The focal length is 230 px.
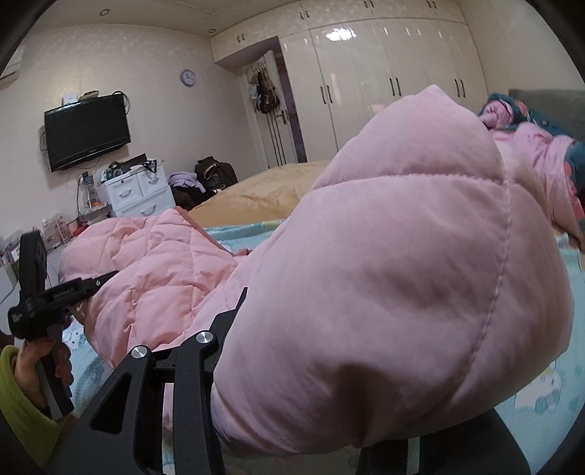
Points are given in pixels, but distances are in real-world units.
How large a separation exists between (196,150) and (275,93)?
1321mm

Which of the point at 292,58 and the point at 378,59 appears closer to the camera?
the point at 378,59

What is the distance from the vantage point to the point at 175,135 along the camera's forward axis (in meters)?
2.025

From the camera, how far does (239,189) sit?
122.0 cm

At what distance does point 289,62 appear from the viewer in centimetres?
210.2

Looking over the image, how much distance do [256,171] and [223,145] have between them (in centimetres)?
84.3

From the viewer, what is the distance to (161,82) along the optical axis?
1.685 meters

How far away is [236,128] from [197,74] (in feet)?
3.435

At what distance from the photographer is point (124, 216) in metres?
1.291

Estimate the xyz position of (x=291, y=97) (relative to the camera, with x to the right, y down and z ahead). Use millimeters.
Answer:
(5, -1777, 2407)

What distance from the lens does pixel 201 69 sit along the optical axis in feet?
7.096

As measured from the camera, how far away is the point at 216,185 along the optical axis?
2.191 meters

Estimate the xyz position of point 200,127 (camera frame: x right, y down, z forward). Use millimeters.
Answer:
(-1104, -1373, 2346)

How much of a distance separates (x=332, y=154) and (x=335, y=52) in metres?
1.310

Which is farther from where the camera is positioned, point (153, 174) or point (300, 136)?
point (300, 136)

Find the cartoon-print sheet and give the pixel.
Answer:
(540, 398)

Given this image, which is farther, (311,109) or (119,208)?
(311,109)

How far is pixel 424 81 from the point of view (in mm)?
1676
